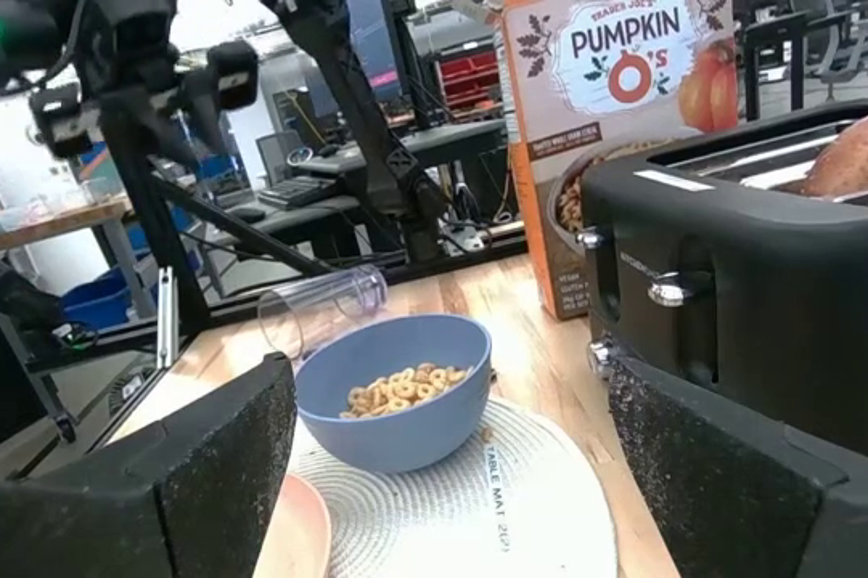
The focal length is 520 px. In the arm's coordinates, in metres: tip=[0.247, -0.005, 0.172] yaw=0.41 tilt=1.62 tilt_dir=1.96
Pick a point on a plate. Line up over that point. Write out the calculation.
Plate: pixel (296, 546)
Spot straight below the gripper: below the picture
Offset right in the picture ≈ -0.122 m
Offset up in the picture ≈ 0.158 m
Picture right, in the arm's axes = (cos(yaw), sin(yaw)) = (cos(0.41), sin(0.41)) = (0.917, 0.399)
Picture up, in the arm's axes = (-sin(yaw), cos(yaw)) = (-0.399, 0.917)
Move = offset right × picture right + offset up × picture up = -0.122 × (0.917, 0.399) + 0.158 × (-0.399, 0.917) = (-0.175, 0.096) m
Goal = tip + move = (0.247, -0.005) + (-0.175, 0.096) = (0.072, 0.091) m
Distance to move = √((-0.175)² + 0.096²) = 0.200 m
Lined up before moving (within 0.02 m)? 0.200 ≥ 0.02, so no
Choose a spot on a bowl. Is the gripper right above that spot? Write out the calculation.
Bowl: pixel (396, 442)
Spot straight below the gripper: below the picture
Offset right in the picture ≈ -0.048 m
Offset up in the picture ≈ 0.178 m
Picture right, in the arm's axes = (cos(yaw), sin(yaw)) = (cos(0.41), sin(0.41)) = (0.917, 0.399)
Picture up, in the arm's axes = (-sin(yaw), cos(yaw)) = (-0.399, 0.917)
Move = offset right × picture right + offset up × picture up = -0.048 × (0.917, 0.399) + 0.178 × (-0.399, 0.917) = (-0.115, 0.144) m
Goal = tip + move = (0.247, -0.005) + (-0.115, 0.144) = (0.132, 0.139) m
Distance to move = √((-0.115)² + 0.144²) = 0.184 m
Lined up (within 0.02 m)? 0.184 ≥ 0.02, so no
